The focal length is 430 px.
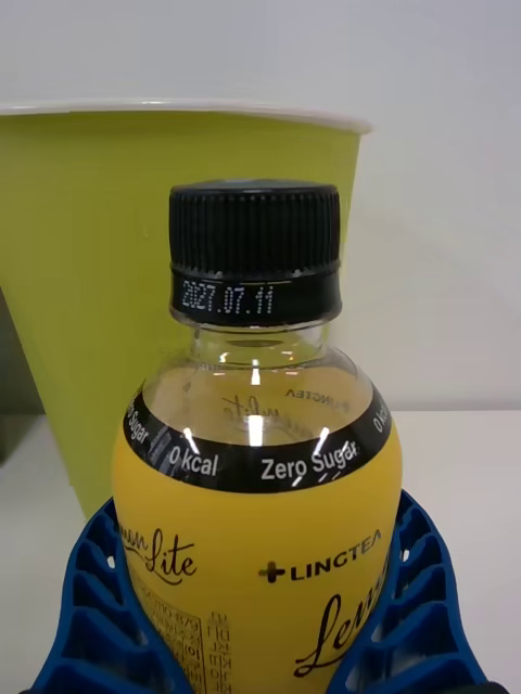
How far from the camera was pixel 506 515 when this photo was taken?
0.912 ft

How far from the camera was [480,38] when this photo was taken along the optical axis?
28.2 centimetres

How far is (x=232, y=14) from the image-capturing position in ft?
0.902

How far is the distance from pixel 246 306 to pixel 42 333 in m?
0.119

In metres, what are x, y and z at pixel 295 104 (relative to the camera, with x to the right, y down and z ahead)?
(0.026, -0.171, 0.297)

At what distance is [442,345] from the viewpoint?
37.9 cm

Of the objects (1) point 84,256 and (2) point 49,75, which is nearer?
(1) point 84,256

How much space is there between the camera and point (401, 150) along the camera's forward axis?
31.1 cm

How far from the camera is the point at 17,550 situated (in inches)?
10.20

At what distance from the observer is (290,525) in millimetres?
108

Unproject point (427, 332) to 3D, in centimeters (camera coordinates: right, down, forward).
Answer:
(14.8, -1.4, 37.4)

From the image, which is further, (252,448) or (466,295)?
(466,295)

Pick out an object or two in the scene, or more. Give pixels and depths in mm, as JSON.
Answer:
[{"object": "light green bin", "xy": [110, 270], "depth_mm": 160}, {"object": "yellow bottle", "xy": [255, 521], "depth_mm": 108}]

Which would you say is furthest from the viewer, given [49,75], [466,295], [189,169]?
[466,295]

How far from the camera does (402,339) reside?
377mm

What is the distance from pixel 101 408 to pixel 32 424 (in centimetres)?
24.2

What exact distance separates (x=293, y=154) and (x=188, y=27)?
0.196 meters

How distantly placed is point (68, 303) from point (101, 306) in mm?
15
